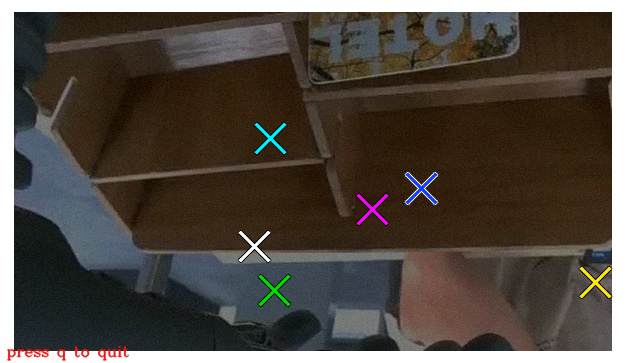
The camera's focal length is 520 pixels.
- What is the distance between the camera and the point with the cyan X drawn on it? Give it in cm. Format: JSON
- {"value_cm": 19.2}
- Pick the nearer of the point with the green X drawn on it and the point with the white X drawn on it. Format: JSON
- {"value": "point with the white X drawn on it"}
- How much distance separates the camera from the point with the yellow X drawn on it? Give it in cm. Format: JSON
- {"value_cm": 69.8}
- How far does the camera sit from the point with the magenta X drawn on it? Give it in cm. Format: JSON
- {"value_cm": 19.3}
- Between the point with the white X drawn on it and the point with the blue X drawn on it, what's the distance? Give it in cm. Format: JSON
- {"value_cm": 6.9}
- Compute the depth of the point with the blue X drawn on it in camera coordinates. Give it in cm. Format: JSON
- {"value_cm": 19.0}
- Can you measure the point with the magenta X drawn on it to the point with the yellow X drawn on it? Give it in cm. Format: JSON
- {"value_cm": 65.0}
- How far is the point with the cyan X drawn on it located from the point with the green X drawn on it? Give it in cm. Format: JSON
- {"value_cm": 97.2}
